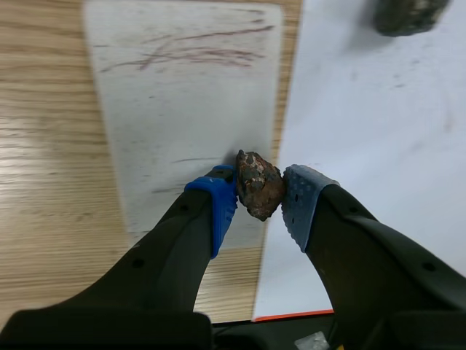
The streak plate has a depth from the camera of 9.9 centimeters.
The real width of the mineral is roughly 2.5 centimeters.
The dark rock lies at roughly 8.7 centimeters from the camera.
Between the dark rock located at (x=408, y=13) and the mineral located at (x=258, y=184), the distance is 7.7 centimeters.
